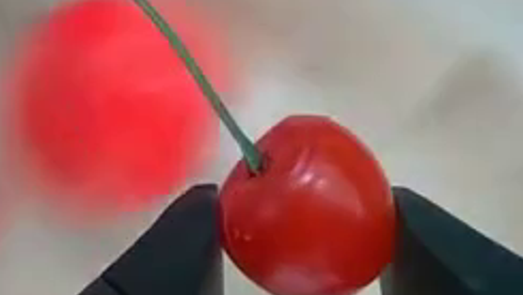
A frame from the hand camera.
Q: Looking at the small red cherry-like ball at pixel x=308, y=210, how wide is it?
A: 24 millimeters
